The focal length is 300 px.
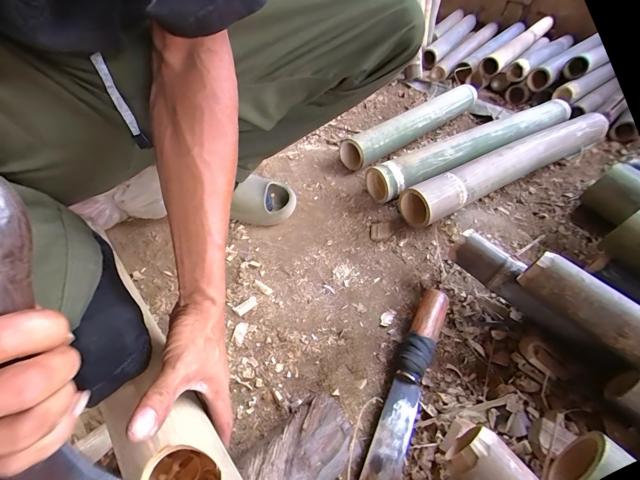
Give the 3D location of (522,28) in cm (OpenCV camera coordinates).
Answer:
(68.2, -71.4, 102.3)

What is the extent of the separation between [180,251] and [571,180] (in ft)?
2.726

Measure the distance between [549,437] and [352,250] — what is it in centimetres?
34.3

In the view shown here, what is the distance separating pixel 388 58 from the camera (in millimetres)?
371

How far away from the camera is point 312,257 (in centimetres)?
51.8

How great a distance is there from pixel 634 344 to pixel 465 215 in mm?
310

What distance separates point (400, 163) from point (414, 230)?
132mm

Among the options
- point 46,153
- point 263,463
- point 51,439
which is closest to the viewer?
point 51,439

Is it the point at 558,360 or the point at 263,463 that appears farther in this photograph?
the point at 558,360

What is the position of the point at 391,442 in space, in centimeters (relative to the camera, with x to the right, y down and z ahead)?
(7.9, 22.4, 33.5)

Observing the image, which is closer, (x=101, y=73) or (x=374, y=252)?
(x=101, y=73)

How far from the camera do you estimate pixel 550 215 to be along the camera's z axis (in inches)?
24.85

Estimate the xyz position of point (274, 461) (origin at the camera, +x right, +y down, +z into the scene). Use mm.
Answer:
(-43, 209, 287)

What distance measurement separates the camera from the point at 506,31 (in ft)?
3.525

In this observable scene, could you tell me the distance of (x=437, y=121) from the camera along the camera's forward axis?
0.775 meters

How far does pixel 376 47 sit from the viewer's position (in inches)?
13.86

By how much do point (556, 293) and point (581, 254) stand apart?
1.015ft

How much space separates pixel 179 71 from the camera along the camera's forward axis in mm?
253

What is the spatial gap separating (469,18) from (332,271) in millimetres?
1316

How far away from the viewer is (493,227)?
1.877 ft

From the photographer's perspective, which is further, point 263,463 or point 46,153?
point 263,463

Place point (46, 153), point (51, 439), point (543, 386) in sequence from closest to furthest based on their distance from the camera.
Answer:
point (51, 439) < point (46, 153) < point (543, 386)

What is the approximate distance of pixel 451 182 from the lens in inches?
21.21
